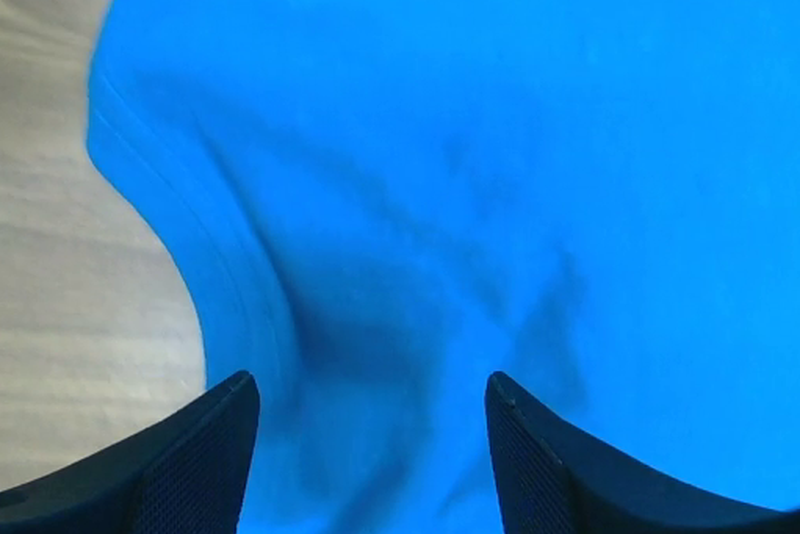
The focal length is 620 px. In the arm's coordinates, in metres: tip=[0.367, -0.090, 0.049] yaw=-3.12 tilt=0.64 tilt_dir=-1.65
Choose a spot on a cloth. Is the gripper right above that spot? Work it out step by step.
Cloth: pixel (580, 162)
Going straight down, the gripper lands at: (364, 347)
Gap right in the picture ~ 0.061 m
Gap up in the picture ~ 0.054 m
Picture right, in the arm's axes = (cos(yaw), sin(yaw)) = (cos(-3.12), sin(-3.12)) = (-1.000, -0.022)
Picture up, in the arm's axes = (-sin(yaw), cos(yaw)) = (0.022, -1.000)
Move = gap right * picture right + gap up * picture up = 0.061 * (-1.000, -0.022) + 0.054 * (0.022, -1.000) = (-0.060, -0.055) m
Target = tip + move = (0.367, -0.090) + (-0.060, -0.055) = (0.307, -0.145) m
Distance to move = sqrt((-0.060)**2 + (-0.055)**2) = 0.081 m
Lined up (within 0.02 m)? 0.081 >= 0.02, so no
